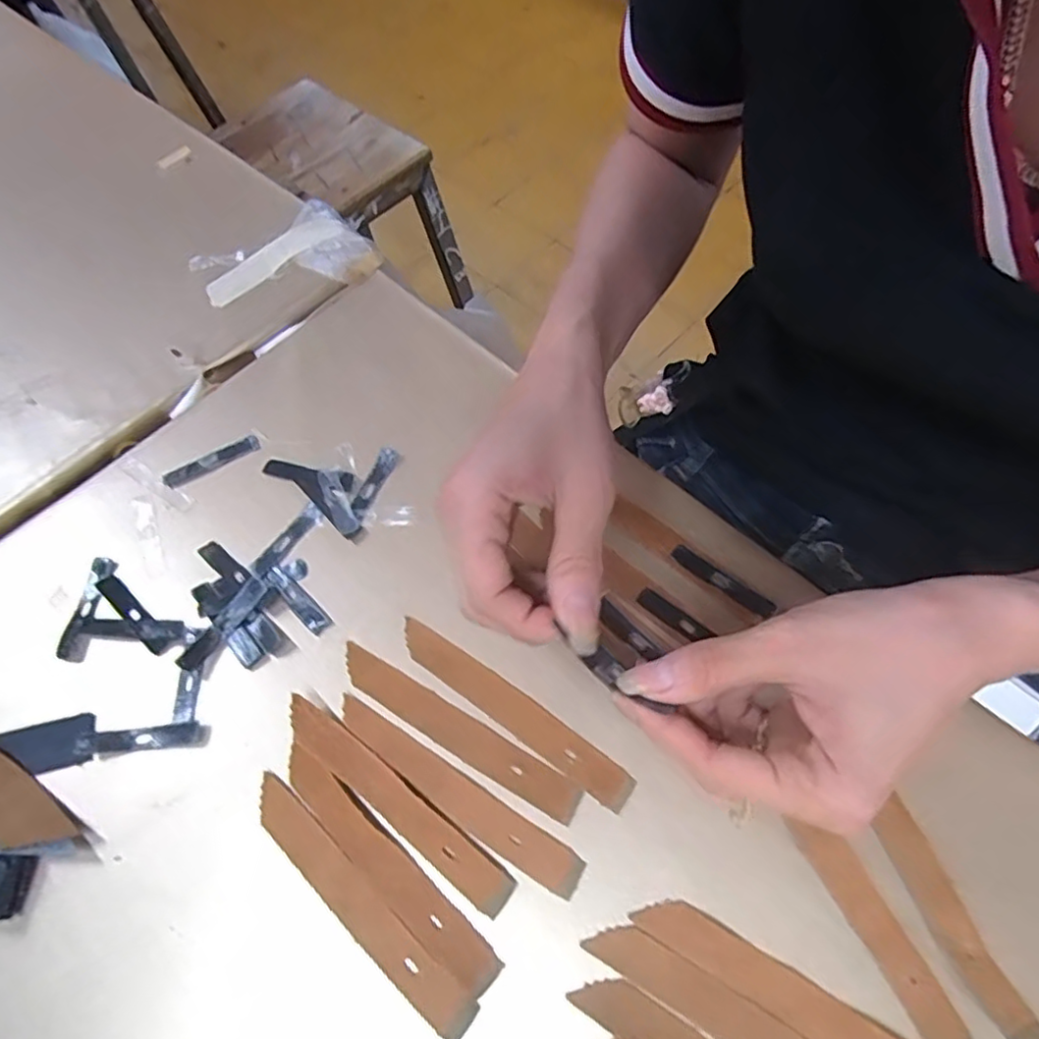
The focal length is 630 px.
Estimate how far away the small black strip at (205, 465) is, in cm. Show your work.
Opposite edges: (164, 485), (259, 439)
Physical span ≈ 5.9 cm
Span in the image = √((259 - 164)² + (485 - 439)²) = 106 px
Distance from the camera = focal length × physical span / span in the image = 630 × 5.9 / 106 = 35.1 cm
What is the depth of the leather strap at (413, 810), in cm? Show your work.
Opposite edges: (291, 705), (505, 902)
Physical span ≈ 12.3 cm
Span in the image = √((505 - 291)² + (902 - 705)²) = 291 px
Distance from the camera = focal length × physical span / span in the image = 630 × 12.3 / 291 = 26.6 cm
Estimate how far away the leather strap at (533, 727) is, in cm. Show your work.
Opposite edges: (404, 628), (627, 797)
Physical span ≈ 12.7 cm
Span in the image = √((627 - 404)² + (797 - 628)²) = 280 px
Distance from the camera = focal length × physical span / span in the image = 630 × 12.7 / 280 = 28.6 cm
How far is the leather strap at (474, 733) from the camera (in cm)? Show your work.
Opposite edges: (347, 660), (576, 810)
Physical span ≈ 12.3 cm
Span in the image = √((576 - 347)² + (810 - 660)²) = 274 px
Distance from the camera = focal length × physical span / span in the image = 630 × 12.3 / 274 = 28.3 cm
